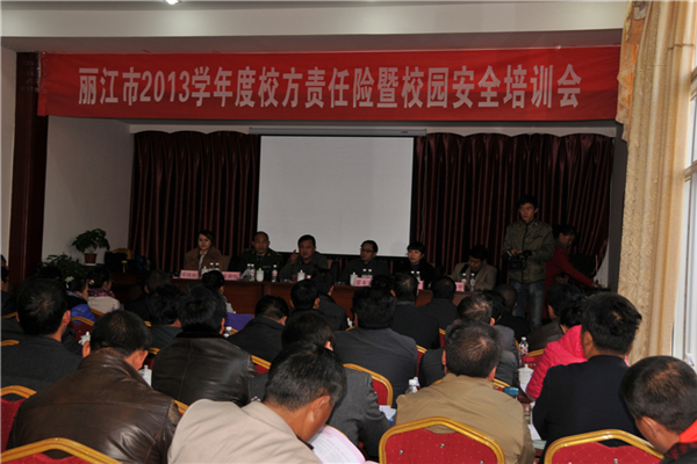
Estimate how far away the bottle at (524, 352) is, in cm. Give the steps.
Edges: (521, 337), (522, 365)
Actual span ~ 19.4 cm
Span in the image = sqrt((522 - 521)**2 + (365 - 337)**2) = 28 px
Focal length ~ 770 px
Distance from the camera = focal length * actual span / span in the image = 770 * 19.4 / 28 = 533.5 cm
